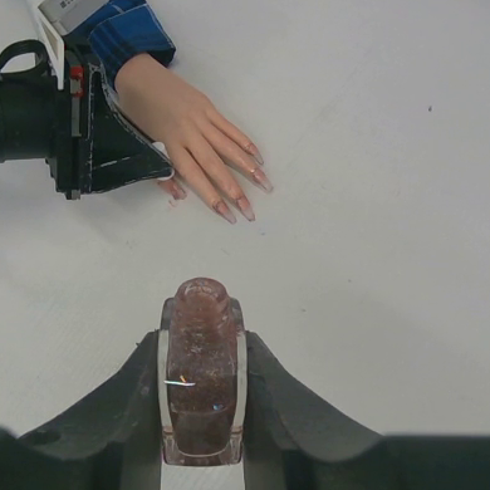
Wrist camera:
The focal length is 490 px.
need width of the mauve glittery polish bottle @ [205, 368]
0.021 m
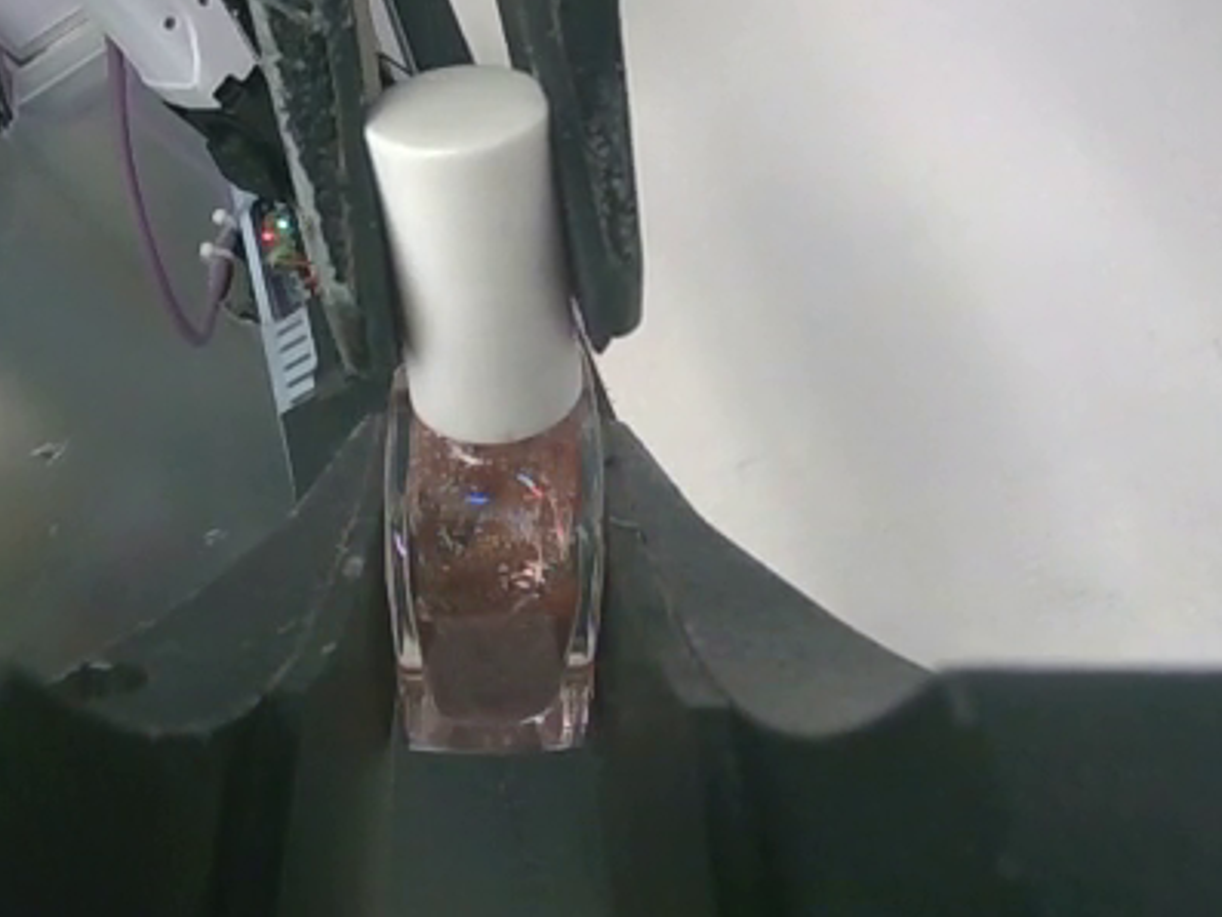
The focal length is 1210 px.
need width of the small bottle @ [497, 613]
0.019 m
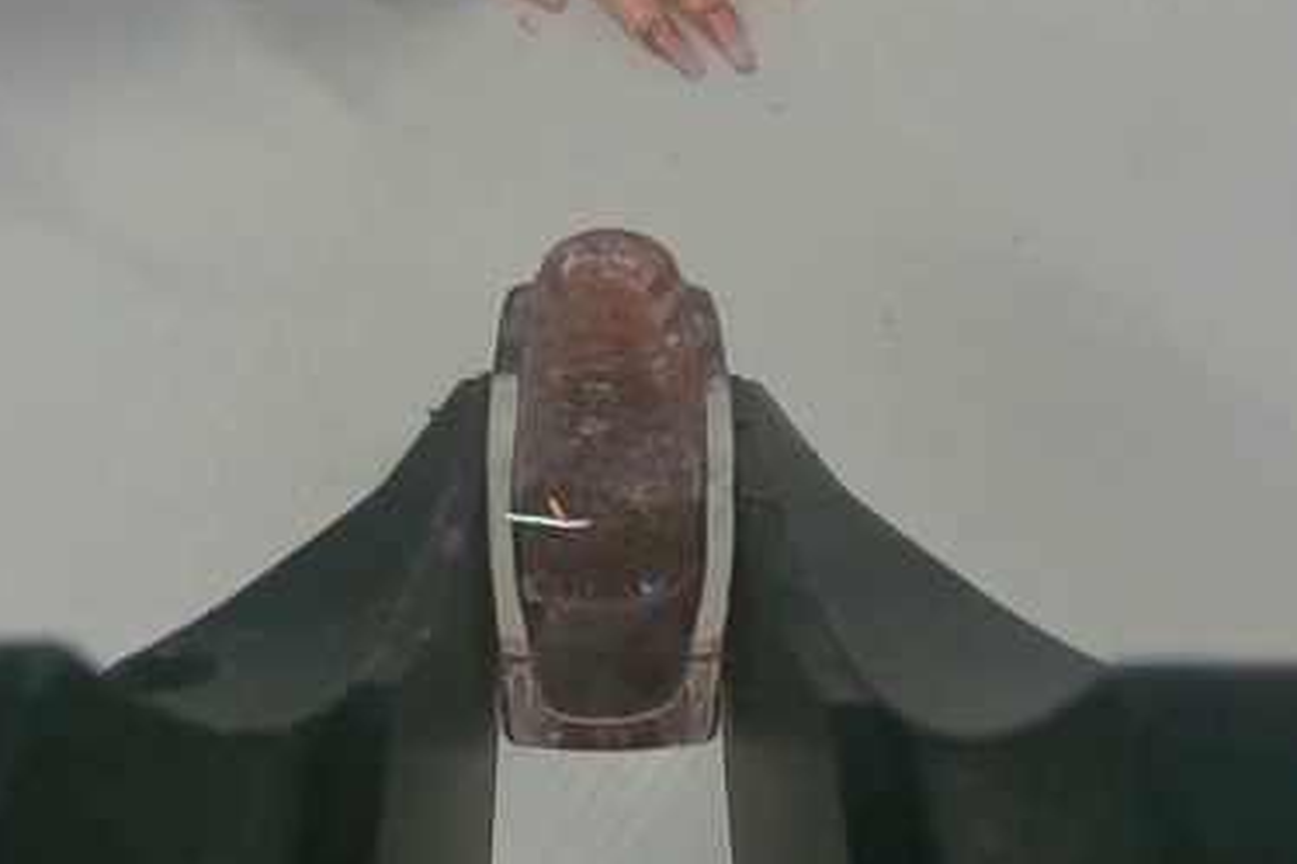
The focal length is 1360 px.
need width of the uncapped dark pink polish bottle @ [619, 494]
0.016 m
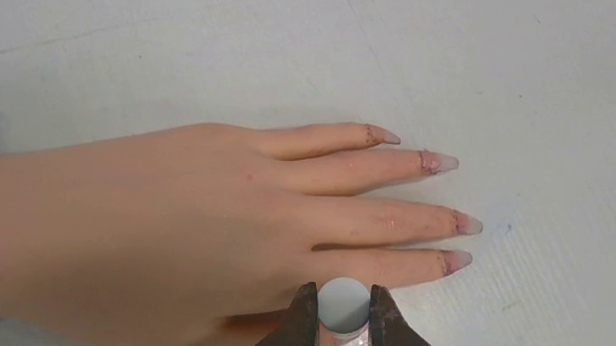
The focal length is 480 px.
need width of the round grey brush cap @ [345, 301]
0.013 m
